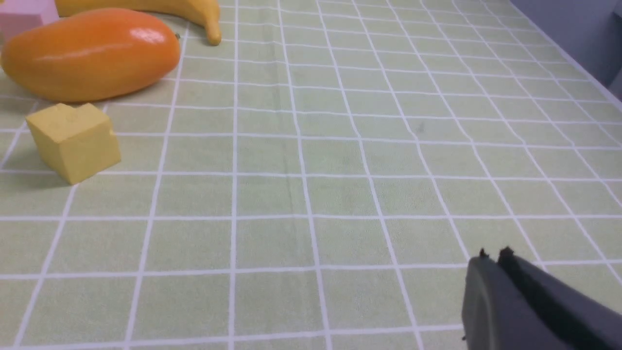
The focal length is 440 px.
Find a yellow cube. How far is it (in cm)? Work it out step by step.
Location: (73, 141)
Edges: (61, 103), (90, 176)
Apparent size = sqrt((90 - 61)**2 + (176 - 103)**2) = 79 px
Physical size ~ 4.8 cm
Distance from the camera = focal length * physical size / apparent size = 440 * 4.8 / 79 = 26.7 cm
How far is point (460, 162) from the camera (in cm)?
34.6
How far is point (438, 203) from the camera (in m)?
0.309
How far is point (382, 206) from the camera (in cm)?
30.0
